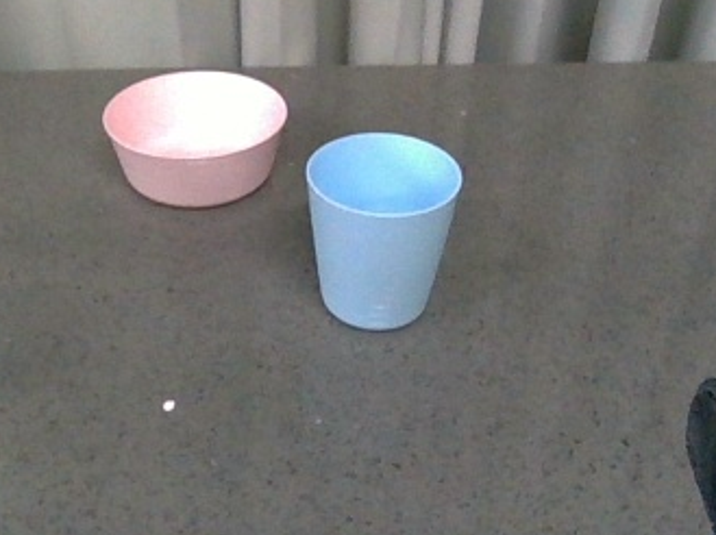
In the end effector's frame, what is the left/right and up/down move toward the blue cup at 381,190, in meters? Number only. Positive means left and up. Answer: (-0.060, -0.156)
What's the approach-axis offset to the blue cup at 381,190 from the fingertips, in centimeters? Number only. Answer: 34.0
